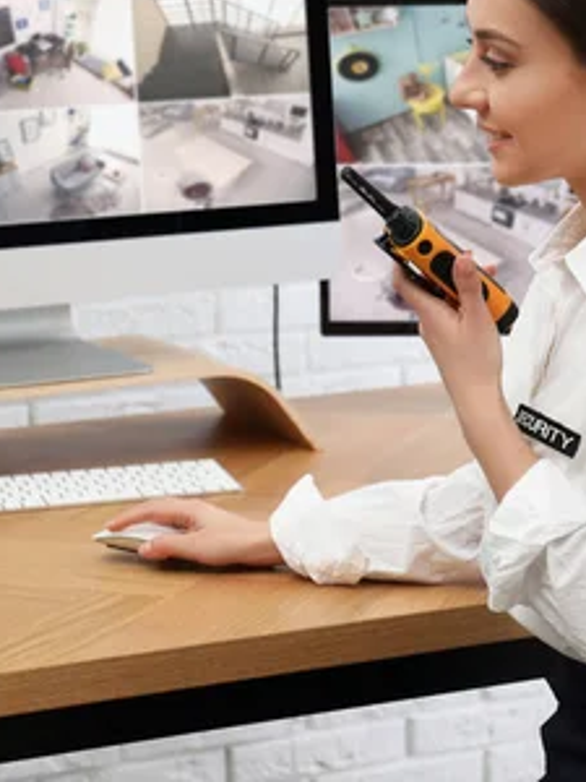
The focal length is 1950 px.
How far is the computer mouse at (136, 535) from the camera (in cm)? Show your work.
Opposite edges: (101, 545), (178, 529)
Real size ≈ 6.6 cm
Apparent size = √((178 − 101)² + (545 − 529)²) = 79 px
Distance = focal length × real size / apparent size = 1950 × 6.6 / 79 = 162.9 cm
